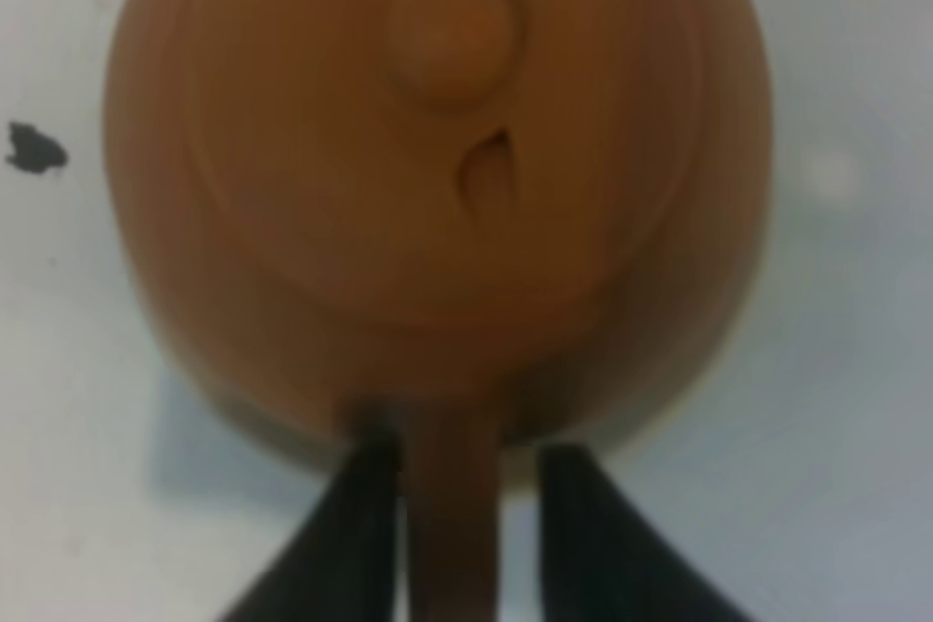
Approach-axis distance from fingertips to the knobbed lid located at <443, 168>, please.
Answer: 0.013m
